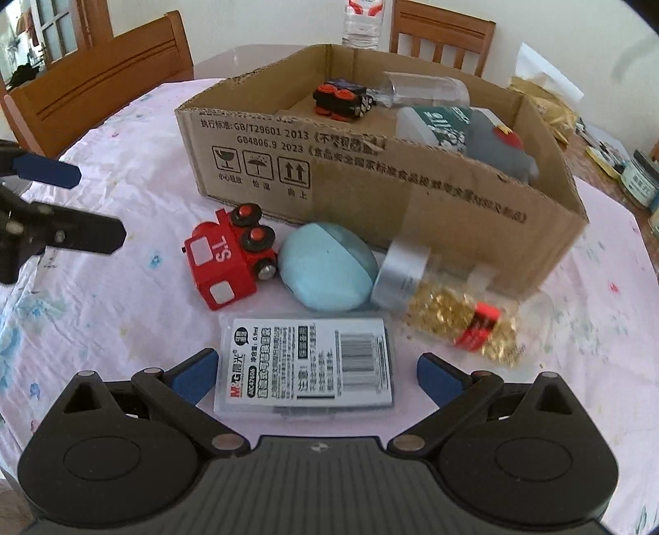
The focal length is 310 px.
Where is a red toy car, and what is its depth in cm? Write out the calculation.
Position in the image: (230, 253)
Opposite edges: (191, 272), (274, 234)
Apparent size = sqrt((274 - 191)**2 + (272 - 234)**2) = 91 px
Physical size ~ 4.9 cm
Distance = focal length * physical size / apparent size = 310 * 4.9 / 91 = 16.7 cm
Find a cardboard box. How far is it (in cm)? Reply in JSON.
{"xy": [255, 138], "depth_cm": 15.6}
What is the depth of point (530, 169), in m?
0.130
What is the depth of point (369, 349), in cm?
14.6
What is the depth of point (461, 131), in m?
0.180
